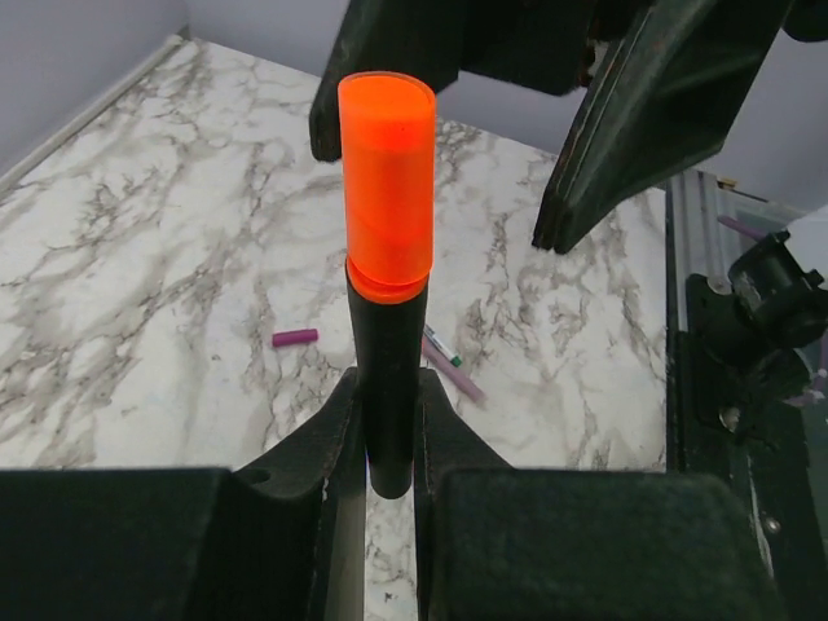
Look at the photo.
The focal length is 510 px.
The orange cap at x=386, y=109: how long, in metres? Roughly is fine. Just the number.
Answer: 0.04
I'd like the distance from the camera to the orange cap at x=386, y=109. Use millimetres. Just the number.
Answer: 76
